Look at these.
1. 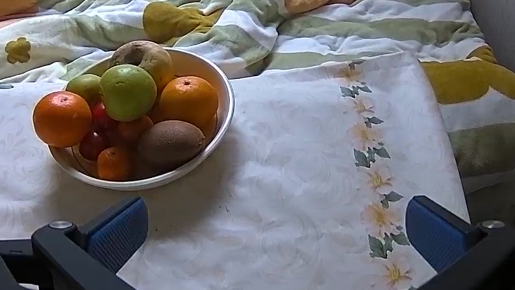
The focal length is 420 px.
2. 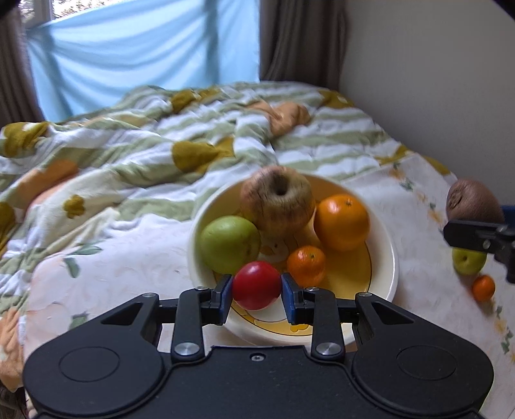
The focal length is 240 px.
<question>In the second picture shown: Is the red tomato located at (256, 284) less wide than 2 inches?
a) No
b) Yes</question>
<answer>b) Yes</answer>
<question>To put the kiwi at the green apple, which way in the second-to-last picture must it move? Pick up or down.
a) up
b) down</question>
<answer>a) up</answer>
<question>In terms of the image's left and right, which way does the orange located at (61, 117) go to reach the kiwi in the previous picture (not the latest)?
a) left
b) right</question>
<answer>b) right</answer>
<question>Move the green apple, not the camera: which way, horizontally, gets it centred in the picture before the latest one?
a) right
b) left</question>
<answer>a) right</answer>
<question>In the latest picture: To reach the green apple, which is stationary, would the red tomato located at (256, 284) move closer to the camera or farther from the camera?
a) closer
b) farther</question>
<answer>b) farther</answer>
